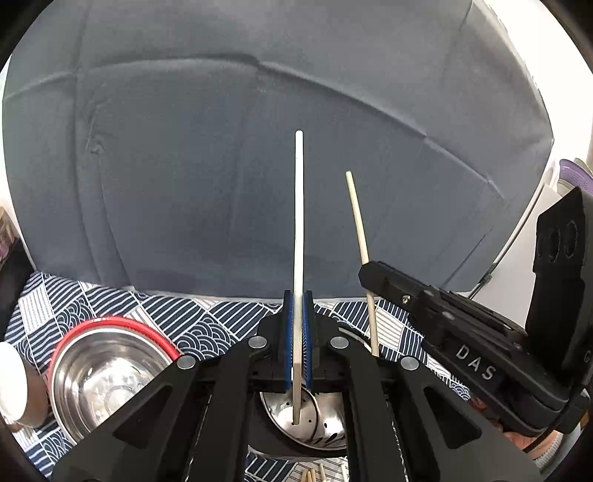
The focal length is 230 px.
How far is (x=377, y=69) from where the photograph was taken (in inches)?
6.67

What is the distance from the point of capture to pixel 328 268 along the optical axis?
34.5 centimetres

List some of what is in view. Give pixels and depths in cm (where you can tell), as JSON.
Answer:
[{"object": "tan chopstick", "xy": [357, 219]}, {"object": "pale chopstick", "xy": [298, 222]}, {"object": "red basket", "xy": [111, 323], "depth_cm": 18.4}, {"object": "perforated steel holder", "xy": [322, 426]}, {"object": "white mug", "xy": [11, 382]}]

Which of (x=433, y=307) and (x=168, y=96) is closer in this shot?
(x=433, y=307)

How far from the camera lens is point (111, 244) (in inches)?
8.92

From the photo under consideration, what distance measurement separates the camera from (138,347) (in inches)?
7.44

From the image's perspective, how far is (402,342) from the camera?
0.377 m

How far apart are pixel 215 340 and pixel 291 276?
14.7cm

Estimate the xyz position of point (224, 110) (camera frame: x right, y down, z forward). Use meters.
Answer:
(-0.063, -0.117, 0.173)

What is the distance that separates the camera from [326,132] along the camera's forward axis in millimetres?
208

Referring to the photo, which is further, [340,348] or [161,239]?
[161,239]

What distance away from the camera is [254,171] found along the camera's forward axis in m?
0.219

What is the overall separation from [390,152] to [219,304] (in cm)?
31.6

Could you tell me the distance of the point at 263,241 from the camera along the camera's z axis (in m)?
0.282

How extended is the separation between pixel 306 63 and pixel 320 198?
15.0 cm

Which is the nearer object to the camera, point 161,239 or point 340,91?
point 340,91

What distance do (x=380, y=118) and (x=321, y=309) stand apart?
31.2 cm

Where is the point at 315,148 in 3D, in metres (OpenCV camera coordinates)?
(0.020, -0.095, 0.217)
